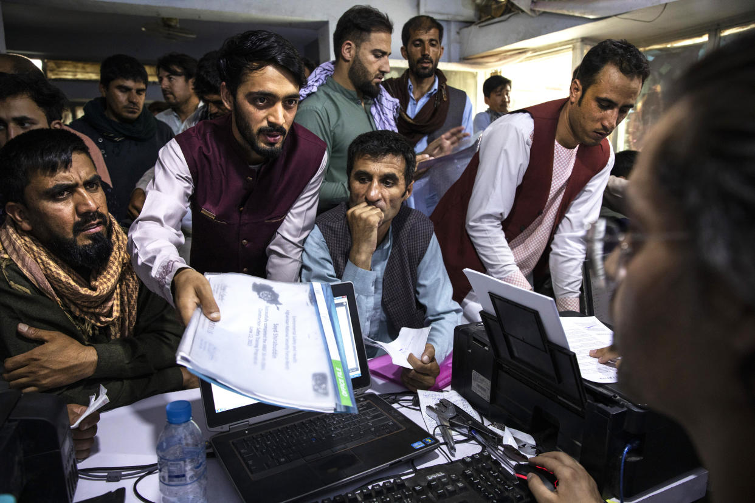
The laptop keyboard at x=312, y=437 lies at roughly 111 cm from the camera.
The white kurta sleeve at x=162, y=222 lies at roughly 145 cm from the camera.
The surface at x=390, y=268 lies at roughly 165 cm from the camera.
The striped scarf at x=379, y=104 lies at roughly 227 cm from the camera.
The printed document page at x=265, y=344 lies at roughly 87 cm from the camera.
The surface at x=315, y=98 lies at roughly 208 cm from the camera.
